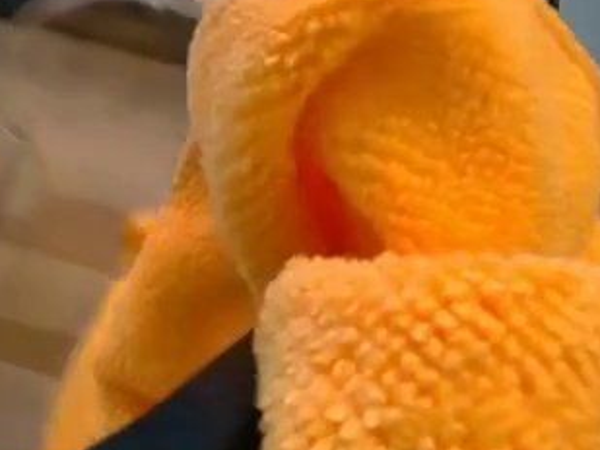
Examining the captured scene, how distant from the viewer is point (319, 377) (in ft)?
0.212

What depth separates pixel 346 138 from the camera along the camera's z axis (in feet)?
0.285

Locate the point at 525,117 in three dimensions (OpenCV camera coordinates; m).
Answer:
(0.031, -0.015, 0.085)

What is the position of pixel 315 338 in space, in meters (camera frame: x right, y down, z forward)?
(0.002, 0.012, 0.067)

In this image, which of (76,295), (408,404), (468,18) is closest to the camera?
(408,404)

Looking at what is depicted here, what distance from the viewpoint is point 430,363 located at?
0.200 ft

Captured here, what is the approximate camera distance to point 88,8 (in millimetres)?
279

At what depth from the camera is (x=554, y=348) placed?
0.060 meters

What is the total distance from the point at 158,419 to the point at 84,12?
0.833 feet

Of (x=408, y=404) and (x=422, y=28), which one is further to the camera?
(x=422, y=28)

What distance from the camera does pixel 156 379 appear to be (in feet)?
0.450

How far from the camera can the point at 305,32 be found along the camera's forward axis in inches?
3.27

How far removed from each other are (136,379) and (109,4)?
0.636 ft

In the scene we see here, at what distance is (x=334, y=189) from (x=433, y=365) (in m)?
0.035

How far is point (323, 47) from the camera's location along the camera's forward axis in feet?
0.276

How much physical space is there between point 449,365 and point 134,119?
0.784ft

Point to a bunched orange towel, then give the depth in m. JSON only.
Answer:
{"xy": [424, 109], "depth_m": 0.086}

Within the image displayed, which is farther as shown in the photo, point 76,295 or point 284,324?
point 76,295
